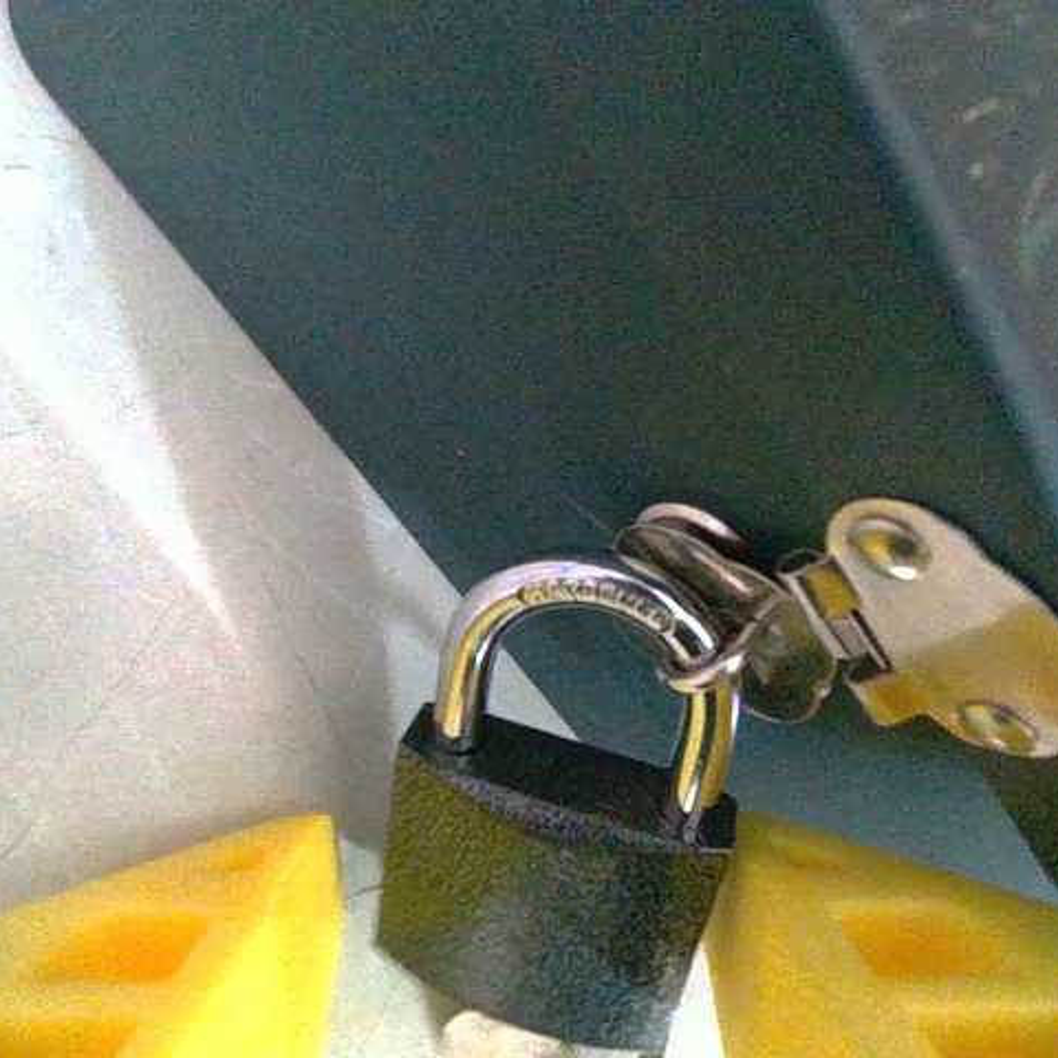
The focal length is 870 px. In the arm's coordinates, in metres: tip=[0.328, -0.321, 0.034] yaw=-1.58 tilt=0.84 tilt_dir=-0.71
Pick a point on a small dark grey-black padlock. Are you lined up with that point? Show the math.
Small dark grey-black padlock: pixel (556, 865)
Spot straight below the gripper: (519, 859)
Gap right in the image ≈ -0.010 m (measured parallel to the ground, though from here the point appears right of the landing spot)
Gap up in the image ≈ 0.004 m
Image right, in the arm's axes = (cos(yaw), sin(yaw)) = (cos(-1.58), sin(-1.58)) = (-0.009, -1.000)
Image up, in the arm's axes = (-sin(yaw), cos(yaw)) = (1.000, -0.009)
Move = gap right × image right + gap up × image up = -0.010 × (-0.009, -1.000) + 0.004 × (1.000, -0.009) = (0.004, 0.010) m
Target = tip + move = (0.328, -0.321) + (0.004, 0.010) = (0.332, -0.311) m
Length of the move = √(0.004² + 0.010²) = 0.011 m
Lined up (within 0.02 m)? 0.011 < 0.02, so yes
